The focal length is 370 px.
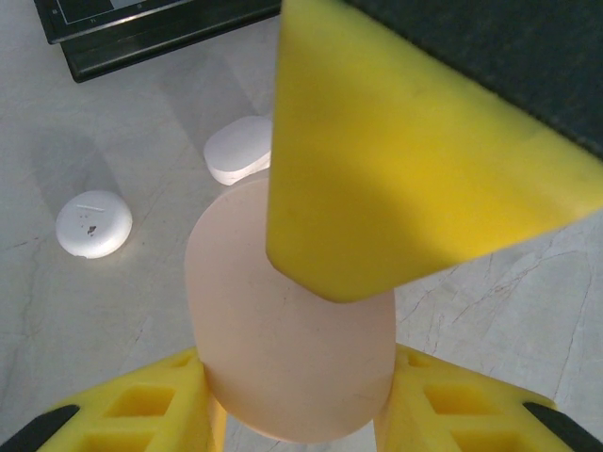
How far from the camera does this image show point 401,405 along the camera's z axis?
0.06 m

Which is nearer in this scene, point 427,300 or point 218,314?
point 218,314

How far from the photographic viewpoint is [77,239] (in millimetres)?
242

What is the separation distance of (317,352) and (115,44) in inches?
13.85

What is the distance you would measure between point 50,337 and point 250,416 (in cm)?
22.0

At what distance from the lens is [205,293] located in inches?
2.73

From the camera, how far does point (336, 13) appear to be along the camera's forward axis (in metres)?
0.03

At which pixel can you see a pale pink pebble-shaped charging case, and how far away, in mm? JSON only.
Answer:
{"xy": [287, 330], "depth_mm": 70}

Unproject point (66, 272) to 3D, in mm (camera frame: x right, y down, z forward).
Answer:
(-159, 31, 253)

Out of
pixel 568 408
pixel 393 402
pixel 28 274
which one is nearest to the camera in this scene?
pixel 393 402

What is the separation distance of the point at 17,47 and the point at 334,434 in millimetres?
445

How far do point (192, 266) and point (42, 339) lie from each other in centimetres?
22.6

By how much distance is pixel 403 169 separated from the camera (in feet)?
0.12

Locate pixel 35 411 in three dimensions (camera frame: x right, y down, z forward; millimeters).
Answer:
(-154, 109, 216)

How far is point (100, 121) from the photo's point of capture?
311 mm

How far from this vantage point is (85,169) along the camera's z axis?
0.29 m

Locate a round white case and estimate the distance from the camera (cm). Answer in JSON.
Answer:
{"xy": [93, 223], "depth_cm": 24.6}

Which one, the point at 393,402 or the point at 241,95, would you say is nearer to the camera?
the point at 393,402

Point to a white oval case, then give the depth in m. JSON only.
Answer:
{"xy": [236, 148], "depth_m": 0.267}

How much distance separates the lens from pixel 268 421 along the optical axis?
7.5 centimetres
